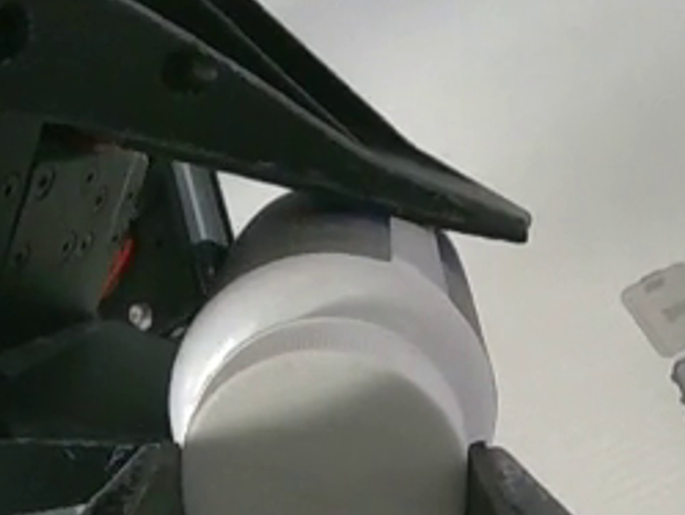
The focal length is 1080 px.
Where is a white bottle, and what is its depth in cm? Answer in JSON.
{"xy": [331, 395], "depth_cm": 13.9}
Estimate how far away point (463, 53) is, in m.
0.54
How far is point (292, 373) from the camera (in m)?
0.14
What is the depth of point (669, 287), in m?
0.41
